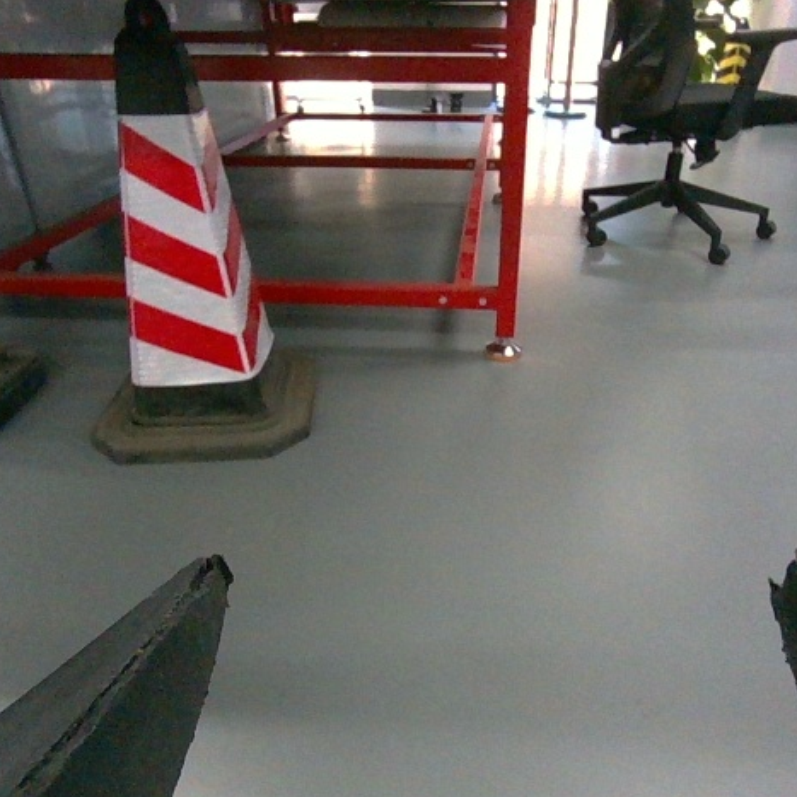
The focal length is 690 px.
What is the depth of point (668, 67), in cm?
183.6
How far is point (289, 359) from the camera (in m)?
1.38
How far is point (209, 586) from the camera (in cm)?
9.7
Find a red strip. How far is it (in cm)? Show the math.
Pixel: (161, 330)
Endpoints: (132, 318), (241, 358)
Size in pixels = sqrt((241 - 132)^2 + (358 - 318)^2) = 116 px
Real size ≈ 18.0 cm
Depth = focal length * real size / size in pixels = 690 * 18.0 / 116 = 107.1 cm
